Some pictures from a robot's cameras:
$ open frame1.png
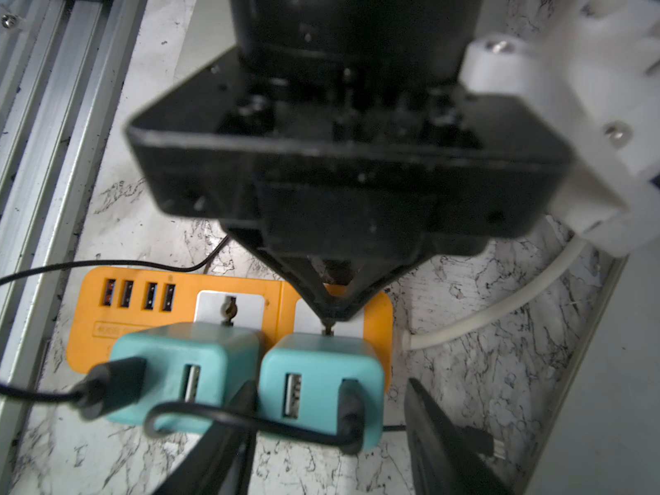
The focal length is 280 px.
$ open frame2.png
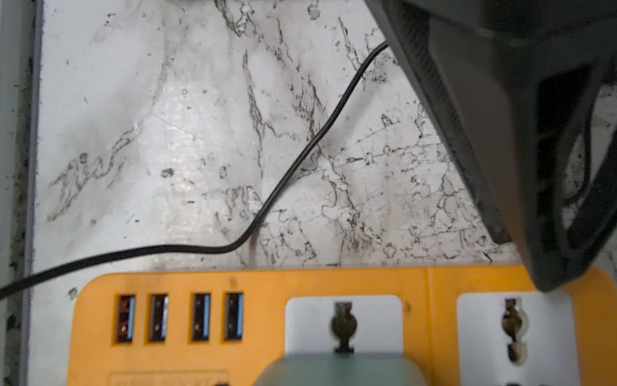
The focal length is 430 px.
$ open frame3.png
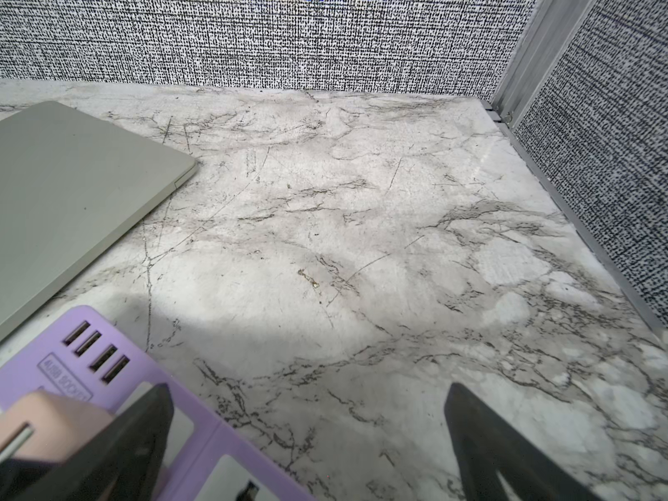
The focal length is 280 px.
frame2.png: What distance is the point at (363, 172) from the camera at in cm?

16.3

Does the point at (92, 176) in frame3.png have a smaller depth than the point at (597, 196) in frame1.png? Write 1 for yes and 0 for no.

0

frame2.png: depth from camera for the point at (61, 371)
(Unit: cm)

16.9

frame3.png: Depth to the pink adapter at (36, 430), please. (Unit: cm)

7.4

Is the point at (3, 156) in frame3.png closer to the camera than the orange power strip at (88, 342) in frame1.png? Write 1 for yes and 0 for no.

0

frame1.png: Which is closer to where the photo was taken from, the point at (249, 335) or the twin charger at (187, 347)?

twin charger at (187, 347)

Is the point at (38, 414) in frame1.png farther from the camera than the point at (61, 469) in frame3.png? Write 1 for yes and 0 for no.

1

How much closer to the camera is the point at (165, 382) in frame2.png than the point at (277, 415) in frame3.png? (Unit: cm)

2.2

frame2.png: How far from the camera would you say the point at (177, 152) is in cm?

17.3

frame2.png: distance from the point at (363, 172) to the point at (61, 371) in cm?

12.4

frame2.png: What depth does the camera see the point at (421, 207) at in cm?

15.8

